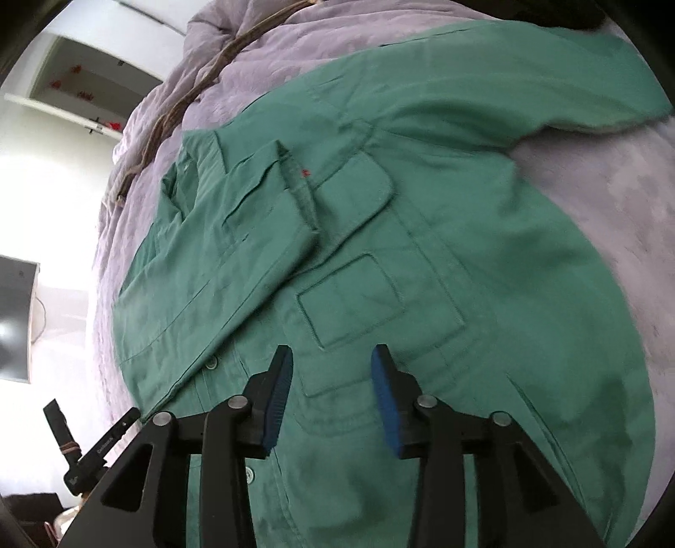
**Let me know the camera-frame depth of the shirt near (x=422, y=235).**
around 12.9 cm

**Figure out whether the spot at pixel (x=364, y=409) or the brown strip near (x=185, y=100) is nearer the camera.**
the spot at pixel (x=364, y=409)

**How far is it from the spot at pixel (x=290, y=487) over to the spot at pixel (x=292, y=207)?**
around 19.5 cm

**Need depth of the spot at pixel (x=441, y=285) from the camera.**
around 12.0 cm

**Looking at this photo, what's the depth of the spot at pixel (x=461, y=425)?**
around 6.6 cm

